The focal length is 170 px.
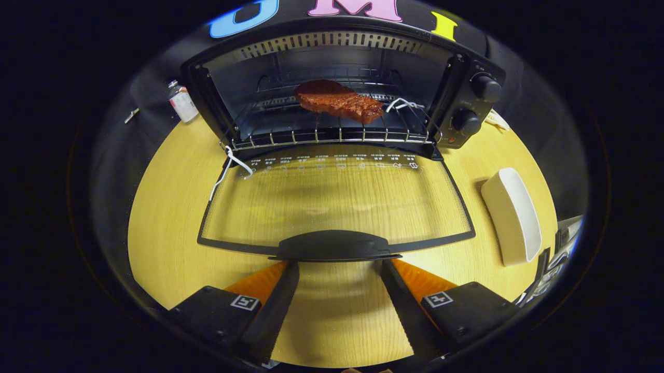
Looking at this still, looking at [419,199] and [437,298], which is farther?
[419,199]

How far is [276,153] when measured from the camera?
0.226 metres

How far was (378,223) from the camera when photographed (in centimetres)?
17.4

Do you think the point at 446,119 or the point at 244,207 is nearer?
the point at 446,119

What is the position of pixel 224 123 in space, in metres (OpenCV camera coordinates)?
(-0.137, -0.099, 0.157)

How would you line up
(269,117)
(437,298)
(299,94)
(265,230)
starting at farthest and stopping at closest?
(269,117)
(265,230)
(299,94)
(437,298)

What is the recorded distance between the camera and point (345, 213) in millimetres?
181

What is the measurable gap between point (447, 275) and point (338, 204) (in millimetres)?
159

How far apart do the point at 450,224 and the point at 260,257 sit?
22.5cm

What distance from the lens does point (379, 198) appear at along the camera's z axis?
187mm

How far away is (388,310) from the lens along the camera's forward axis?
128mm

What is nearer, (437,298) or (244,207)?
(437,298)

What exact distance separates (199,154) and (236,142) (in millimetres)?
155

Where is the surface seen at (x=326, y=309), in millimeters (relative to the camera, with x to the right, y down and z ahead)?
(-11, 136, 134)

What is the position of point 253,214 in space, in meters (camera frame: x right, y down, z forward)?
(-0.100, 0.030, 0.187)

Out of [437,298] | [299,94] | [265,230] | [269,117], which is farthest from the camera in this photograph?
[269,117]

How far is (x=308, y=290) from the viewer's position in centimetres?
14.6

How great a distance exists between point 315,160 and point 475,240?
243mm

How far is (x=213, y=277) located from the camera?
0.147 meters

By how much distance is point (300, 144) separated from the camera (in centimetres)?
18.5

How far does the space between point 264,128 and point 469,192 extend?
30.8 cm

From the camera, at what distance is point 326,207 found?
0.186 meters

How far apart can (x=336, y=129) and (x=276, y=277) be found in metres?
0.174
